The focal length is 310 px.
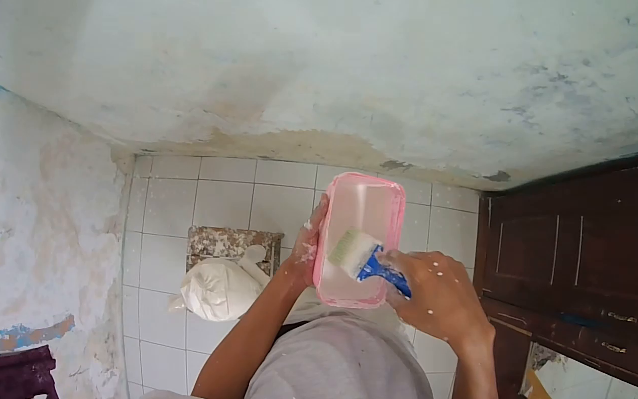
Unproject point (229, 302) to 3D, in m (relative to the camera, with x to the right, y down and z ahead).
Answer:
(-0.287, 0.318, 0.914)

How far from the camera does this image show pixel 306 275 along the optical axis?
47.4 cm

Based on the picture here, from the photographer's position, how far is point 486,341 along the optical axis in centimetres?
27.5

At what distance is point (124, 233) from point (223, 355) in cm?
140.1

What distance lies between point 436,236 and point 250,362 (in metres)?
1.355

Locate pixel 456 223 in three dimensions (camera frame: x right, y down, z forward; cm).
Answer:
(73.5, 10.9, 154.2)

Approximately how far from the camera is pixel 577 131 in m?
0.632

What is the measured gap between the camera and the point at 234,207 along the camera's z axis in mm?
1501

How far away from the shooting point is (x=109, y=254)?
4.278 ft

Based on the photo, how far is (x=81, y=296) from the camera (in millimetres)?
1063

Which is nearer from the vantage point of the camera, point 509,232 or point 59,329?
point 59,329

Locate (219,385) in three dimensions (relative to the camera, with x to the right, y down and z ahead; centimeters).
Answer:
(-14.4, 25.8, 36.5)

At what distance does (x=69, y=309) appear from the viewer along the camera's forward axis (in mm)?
950

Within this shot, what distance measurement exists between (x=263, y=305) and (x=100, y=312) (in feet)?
4.331

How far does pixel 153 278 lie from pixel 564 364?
1.886 meters

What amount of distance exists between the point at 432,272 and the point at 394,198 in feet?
0.563

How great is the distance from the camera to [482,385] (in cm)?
27.8

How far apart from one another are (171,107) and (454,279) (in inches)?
37.50

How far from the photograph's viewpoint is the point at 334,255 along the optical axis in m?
0.445
